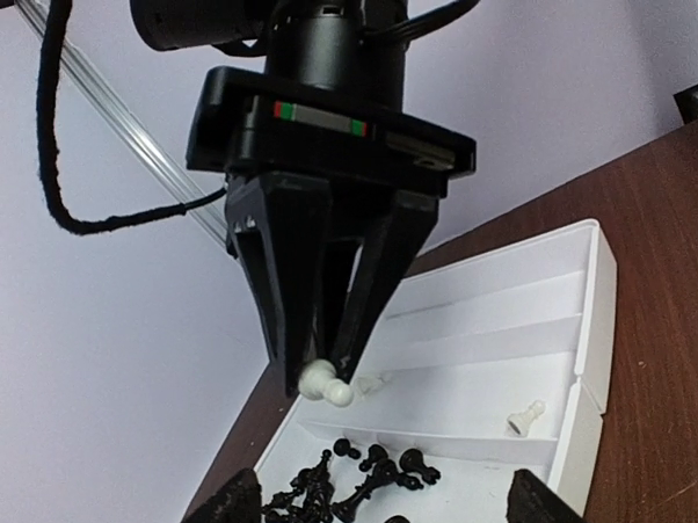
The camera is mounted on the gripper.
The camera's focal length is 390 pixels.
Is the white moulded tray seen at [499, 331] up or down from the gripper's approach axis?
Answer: down
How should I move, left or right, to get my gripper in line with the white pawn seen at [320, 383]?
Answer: left
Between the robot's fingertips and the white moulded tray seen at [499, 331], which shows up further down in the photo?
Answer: the robot's fingertips
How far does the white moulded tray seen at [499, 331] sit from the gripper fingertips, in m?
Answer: 0.185 m
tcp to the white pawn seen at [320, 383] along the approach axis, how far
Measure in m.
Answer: 0.041 m
